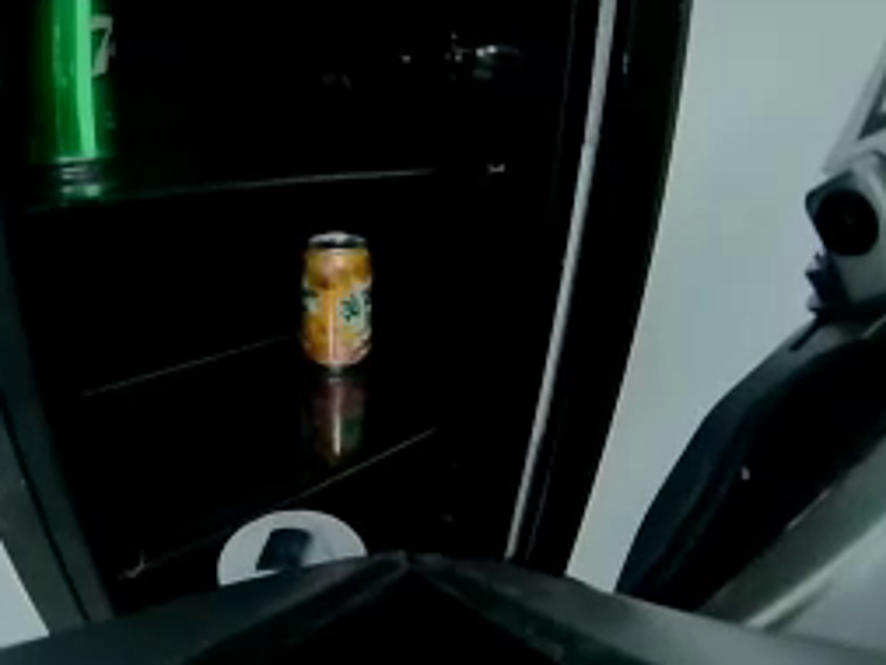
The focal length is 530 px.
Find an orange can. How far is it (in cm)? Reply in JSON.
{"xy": [334, 295], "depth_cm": 44.9}
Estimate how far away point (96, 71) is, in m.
0.252
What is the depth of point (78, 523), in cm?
19.3
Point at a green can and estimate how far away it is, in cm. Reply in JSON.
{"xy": [71, 64], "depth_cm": 24.1}
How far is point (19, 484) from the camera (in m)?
0.170
